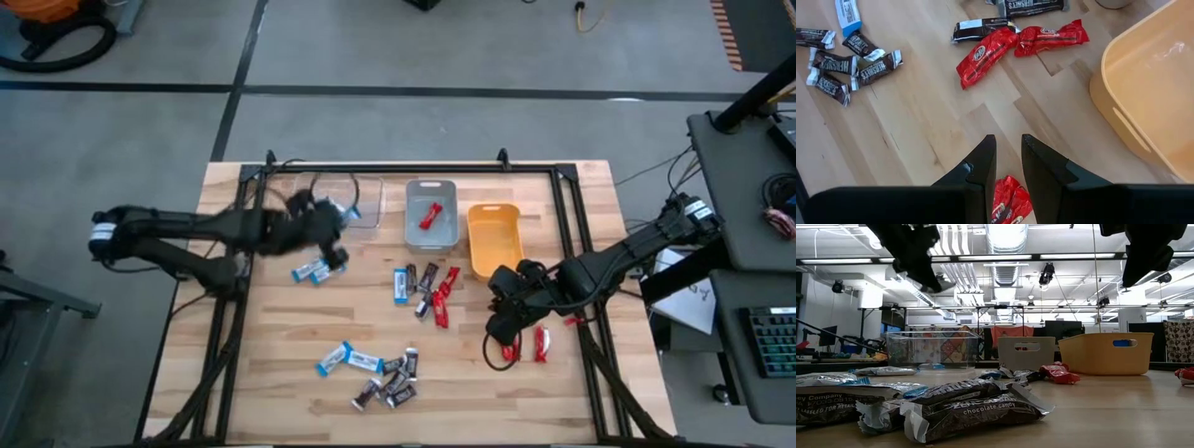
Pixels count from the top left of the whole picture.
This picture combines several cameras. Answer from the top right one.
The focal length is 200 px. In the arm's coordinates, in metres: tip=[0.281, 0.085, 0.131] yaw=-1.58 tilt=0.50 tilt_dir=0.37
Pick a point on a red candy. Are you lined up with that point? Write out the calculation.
Red candy: pixel (1007, 202)
Spot straight below the gripper: (1026, 137)
Error right in the image ≈ -0.020 m
Error up in the image ≈ -0.072 m
Image right, in the arm's axes = (cos(yaw), sin(yaw)) = (cos(-1.58), sin(-1.58)) = (-0.009, -1.000)
Image up, in the arm's axes = (-sin(yaw), cos(yaw)) = (1.000, -0.009)
Move = error right × image right + error up × image up = -0.020 × (-0.009, -1.000) + (-0.072) × (1.000, -0.009) = (-0.072, 0.021) m
Goal = tip + move = (0.281, 0.085) + (-0.072, 0.021) = (0.209, 0.106) m
Distance to move = √((-0.072)² + 0.021²) = 0.075 m
Lined up (within 0.02 m)? 0.075 ≥ 0.02, so no
